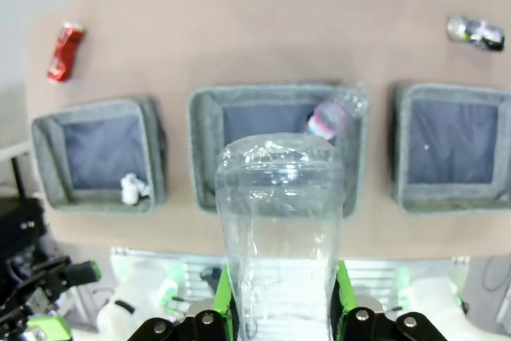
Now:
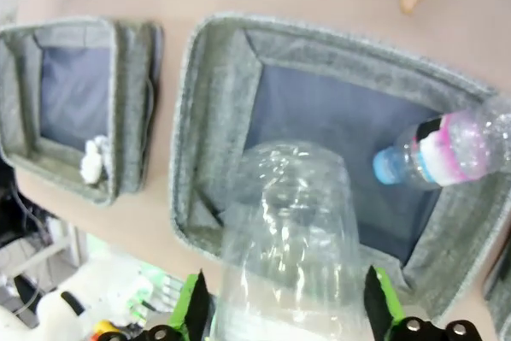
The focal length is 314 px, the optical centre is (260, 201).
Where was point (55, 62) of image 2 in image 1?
[78, 134]
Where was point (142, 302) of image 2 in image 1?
[172, 297]
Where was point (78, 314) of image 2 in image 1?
[131, 312]
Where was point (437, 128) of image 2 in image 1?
[313, 113]
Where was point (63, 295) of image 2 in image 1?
[117, 302]
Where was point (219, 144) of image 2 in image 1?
[210, 158]
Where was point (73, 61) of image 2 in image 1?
[94, 131]
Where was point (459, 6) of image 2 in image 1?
[317, 45]
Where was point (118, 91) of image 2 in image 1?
[147, 140]
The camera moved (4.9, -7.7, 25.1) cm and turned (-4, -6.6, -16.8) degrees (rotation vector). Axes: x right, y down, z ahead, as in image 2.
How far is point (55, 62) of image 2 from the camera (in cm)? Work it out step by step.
In image 1: (78, 134)
Lens distortion: too large to triangulate
Estimated depth ≈ 37.7 cm
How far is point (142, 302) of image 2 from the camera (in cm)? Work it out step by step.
In image 1: (172, 297)
Lens distortion: too large to triangulate
Estimated depth ≈ 64.7 cm
